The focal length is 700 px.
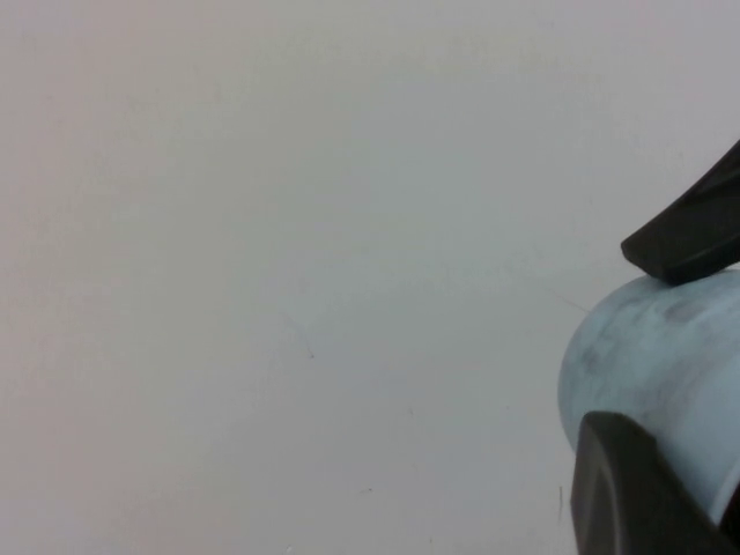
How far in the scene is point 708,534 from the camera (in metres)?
0.078

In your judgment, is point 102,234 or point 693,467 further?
point 102,234

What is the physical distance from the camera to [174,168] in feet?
1.054

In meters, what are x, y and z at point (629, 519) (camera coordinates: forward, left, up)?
(0.084, -0.030, -0.028)

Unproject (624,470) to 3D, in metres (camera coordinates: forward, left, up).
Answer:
(0.094, -0.033, -0.025)

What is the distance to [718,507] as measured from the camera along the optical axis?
85 millimetres

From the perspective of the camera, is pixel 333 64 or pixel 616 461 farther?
pixel 333 64

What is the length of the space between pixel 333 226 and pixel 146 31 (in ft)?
0.402

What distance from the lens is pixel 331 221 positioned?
323 mm

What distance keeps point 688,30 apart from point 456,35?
4.35 inches

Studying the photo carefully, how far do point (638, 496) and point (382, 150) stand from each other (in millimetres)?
256

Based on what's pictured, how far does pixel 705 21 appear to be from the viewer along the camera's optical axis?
0.335 meters

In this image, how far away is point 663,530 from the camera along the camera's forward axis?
79mm

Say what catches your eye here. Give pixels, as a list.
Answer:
- cup (646,357)

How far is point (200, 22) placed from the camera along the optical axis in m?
0.325

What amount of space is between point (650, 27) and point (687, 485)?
299 mm

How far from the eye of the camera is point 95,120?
320 millimetres
